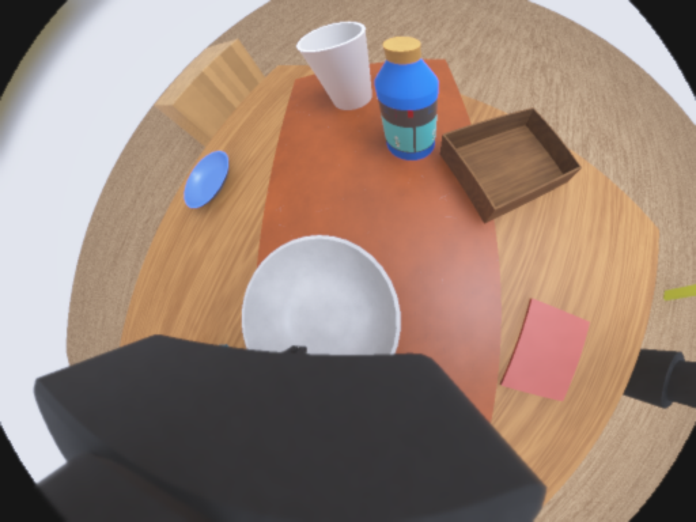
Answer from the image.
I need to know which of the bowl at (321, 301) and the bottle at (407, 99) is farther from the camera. bowl
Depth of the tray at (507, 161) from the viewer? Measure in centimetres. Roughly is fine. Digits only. 22
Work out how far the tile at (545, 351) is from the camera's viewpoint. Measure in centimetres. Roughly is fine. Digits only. 17
